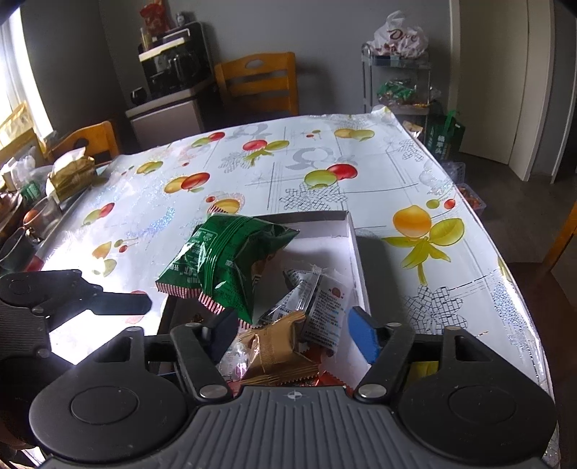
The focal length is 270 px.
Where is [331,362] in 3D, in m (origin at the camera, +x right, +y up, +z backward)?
(0.032, -0.099, -0.216)

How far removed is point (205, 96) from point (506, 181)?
2.12 metres

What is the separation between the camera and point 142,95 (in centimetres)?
107.3

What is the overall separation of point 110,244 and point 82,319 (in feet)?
0.51

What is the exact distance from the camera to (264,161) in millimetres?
501

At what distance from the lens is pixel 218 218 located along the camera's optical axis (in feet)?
0.85

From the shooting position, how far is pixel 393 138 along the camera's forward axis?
48.5 cm

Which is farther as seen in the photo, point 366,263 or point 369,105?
point 369,105

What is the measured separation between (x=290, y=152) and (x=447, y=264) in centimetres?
37.0

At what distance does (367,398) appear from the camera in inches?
2.09

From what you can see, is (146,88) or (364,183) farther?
(146,88)

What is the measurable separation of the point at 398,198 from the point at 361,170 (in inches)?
3.79

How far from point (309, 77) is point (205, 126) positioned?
2.034 feet

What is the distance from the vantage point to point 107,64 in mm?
1037

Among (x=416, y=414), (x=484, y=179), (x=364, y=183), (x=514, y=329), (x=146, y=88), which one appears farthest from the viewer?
(x=484, y=179)

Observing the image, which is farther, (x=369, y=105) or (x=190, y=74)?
(x=369, y=105)

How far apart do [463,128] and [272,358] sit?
1.58 meters

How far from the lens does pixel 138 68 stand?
1134 mm

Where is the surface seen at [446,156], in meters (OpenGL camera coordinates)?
(0.880, 0.529, -1.308)

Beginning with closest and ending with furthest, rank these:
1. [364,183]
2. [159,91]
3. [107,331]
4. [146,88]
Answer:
[107,331], [364,183], [159,91], [146,88]

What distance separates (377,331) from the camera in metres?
0.10

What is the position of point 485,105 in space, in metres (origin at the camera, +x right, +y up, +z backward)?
(1.353, 1.007, -1.336)

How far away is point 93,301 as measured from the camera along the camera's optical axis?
154 millimetres
